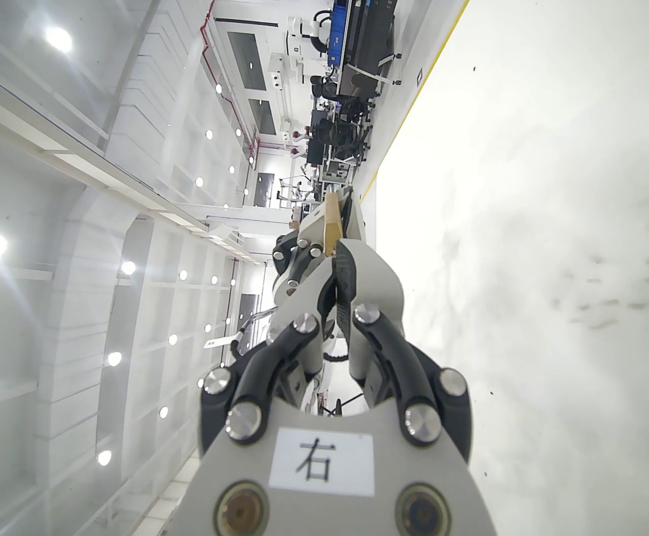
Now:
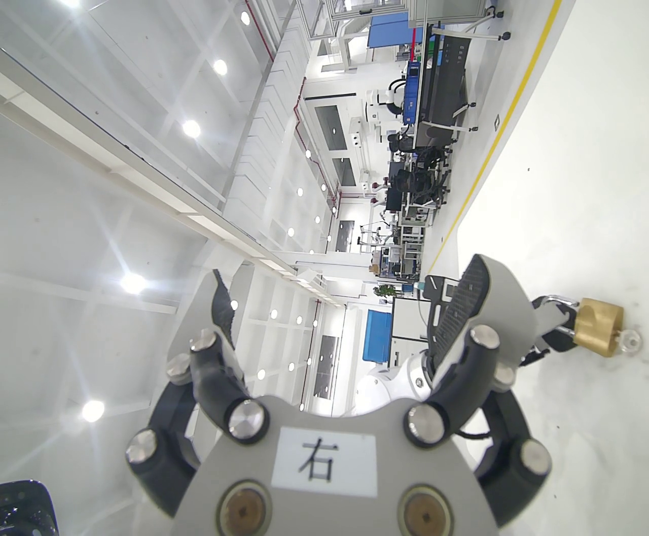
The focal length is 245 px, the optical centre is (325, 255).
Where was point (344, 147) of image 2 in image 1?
[262, 87]
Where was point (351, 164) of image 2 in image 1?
[271, 108]
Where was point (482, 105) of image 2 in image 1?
[407, 58]
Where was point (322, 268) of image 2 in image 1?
[238, 224]
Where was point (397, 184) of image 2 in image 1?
[319, 135]
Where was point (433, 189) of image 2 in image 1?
[354, 144]
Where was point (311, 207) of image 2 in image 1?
[224, 154]
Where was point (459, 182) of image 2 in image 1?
[379, 139]
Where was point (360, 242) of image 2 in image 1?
[279, 197]
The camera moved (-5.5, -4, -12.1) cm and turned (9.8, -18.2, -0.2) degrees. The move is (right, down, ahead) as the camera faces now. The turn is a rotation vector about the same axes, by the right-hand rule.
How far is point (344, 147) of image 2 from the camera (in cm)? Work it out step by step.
In image 1: (262, 87)
Lens distortion: small
Without the rotation = (262, 87) rotated by (-9.8, 18.2, 0.2) degrees = (344, 146)
Parallax in y = 146 - 147 = -1 px, too small to triangulate
Depth by eye ≈ 634.8 cm
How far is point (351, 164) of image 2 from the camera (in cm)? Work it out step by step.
In image 1: (271, 108)
Lens distortion: small
Without the rotation = (271, 108) rotated by (-9.8, 18.2, 0.2) degrees = (351, 162)
Parallax in y = 162 - 164 = -2 px, too small to triangulate
Depth by eye ≈ 640.6 cm
